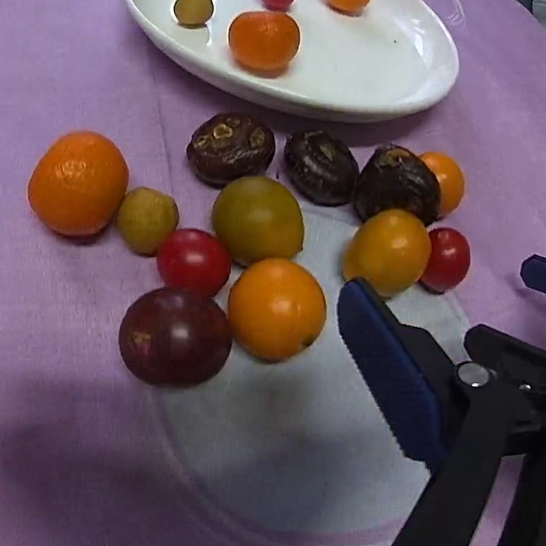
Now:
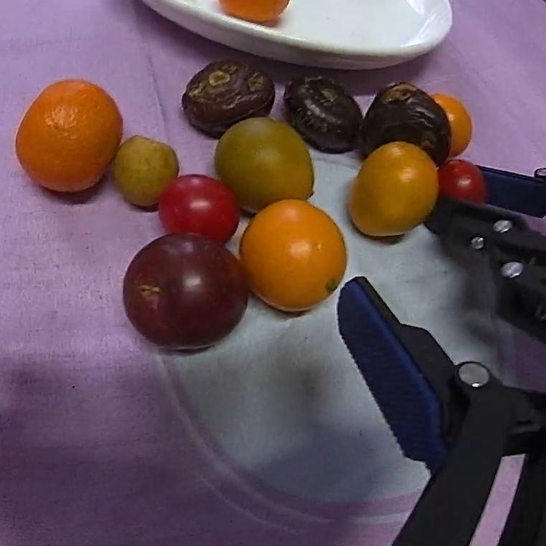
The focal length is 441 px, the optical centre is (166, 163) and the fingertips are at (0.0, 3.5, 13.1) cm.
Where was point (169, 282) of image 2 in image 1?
[159, 331]
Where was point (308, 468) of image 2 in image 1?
[275, 500]
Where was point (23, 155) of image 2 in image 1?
[34, 201]
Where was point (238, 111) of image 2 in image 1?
[238, 166]
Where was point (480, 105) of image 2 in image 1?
[480, 159]
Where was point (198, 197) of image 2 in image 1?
[193, 252]
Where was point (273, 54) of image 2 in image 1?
[277, 106]
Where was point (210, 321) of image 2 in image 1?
[194, 367]
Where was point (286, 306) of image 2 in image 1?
[266, 355]
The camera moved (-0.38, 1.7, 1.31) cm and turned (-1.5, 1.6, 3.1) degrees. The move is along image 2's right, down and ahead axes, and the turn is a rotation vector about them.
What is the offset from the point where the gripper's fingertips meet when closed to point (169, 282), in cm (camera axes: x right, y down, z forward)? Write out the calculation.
In image 1: (159, 331)
Lens distortion: too large to triangulate
Estimated depth ≈ 12.4 cm
Right of the camera = (x - centre x) * depth / focal length = (169 - 166) * 12.4 / 441 = 0.1 cm
Down from the camera = (y - centre y) * depth / focal length = (282 - 163) * 12.4 / 441 = 3.3 cm
From the fingertips = (right, down, depth) - fingertips = (0.1, 3.3, 12.4) - (0.0, 3.5, 13.1) = (0.1, -0.2, -0.7) cm
Between the fingers? yes
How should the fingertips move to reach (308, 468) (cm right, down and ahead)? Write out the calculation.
In image 1: (275, 500)
Lens distortion: too large to triangulate
Estimated depth ≈ 11.4 cm
Right of the camera ≈ 4.7 cm
Down from the camera ≈ 10.0 cm
From the fingertips = (right, down, depth) - fingertips = (4.7, 10.0, 11.4) - (0.0, 3.5, 13.1) = (4.7, 6.5, -1.7) cm
Between the fingers? no
